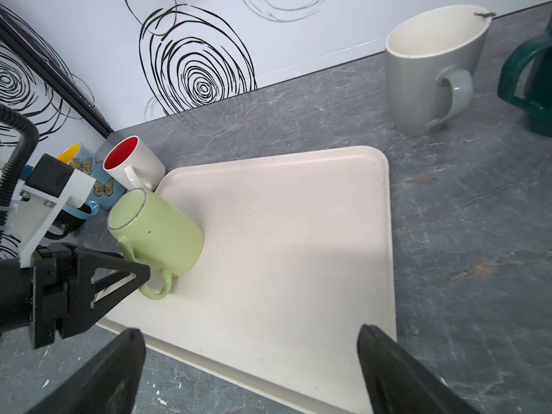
right shift needed to reach the green mug near (159, 237)?
A: No B: Yes
A
By how much, and which way, is the beige plastic tray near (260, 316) off to the side of the gripper?
right by 1.0 centimetres
Along the gripper's forward direction, how far do the fingertips have left to the green mug near (159, 237)?
A: 35.7 centimetres B: 16.8 centimetres C: 7.9 centimetres D: 3.7 centimetres
B
